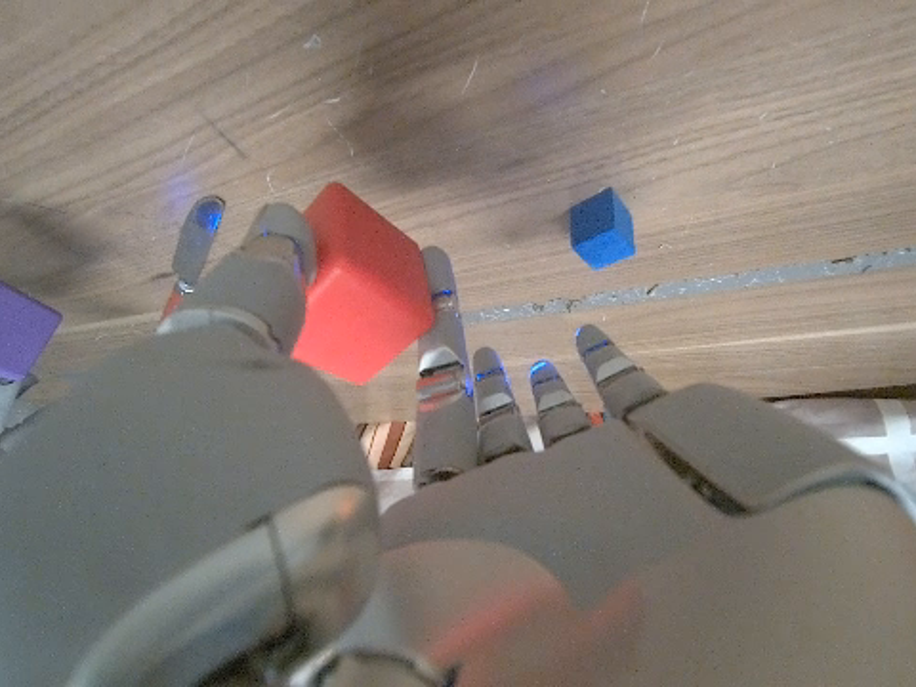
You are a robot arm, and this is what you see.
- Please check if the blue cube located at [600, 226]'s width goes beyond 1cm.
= yes
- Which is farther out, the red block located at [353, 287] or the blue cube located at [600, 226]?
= blue cube
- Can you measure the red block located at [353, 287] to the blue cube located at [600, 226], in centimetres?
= 13.6
